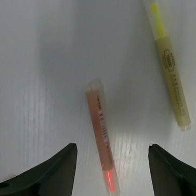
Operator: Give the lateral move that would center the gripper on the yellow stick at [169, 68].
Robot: right: 4.7 centimeters
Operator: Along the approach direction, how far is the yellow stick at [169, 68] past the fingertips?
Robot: about 5.4 centimeters
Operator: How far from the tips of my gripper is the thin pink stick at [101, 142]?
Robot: about 3.3 centimeters
